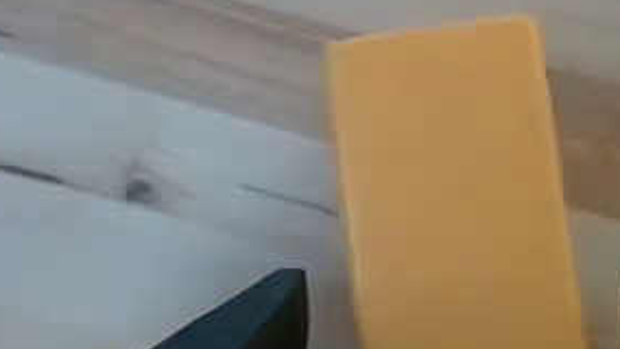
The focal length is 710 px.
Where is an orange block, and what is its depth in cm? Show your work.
Pixel: (466, 304)
Edge pixels: (351, 275), (567, 244)
Size in the image = sqrt((567 - 351)^2 + (275 - 244)^2) = 218 px
Real size: about 2.9 cm
Distance = focal length * real size / size in the image = 710 * 2.9 / 218 = 9.4 cm
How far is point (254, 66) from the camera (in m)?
0.128
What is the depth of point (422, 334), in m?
0.092
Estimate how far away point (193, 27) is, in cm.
12.9
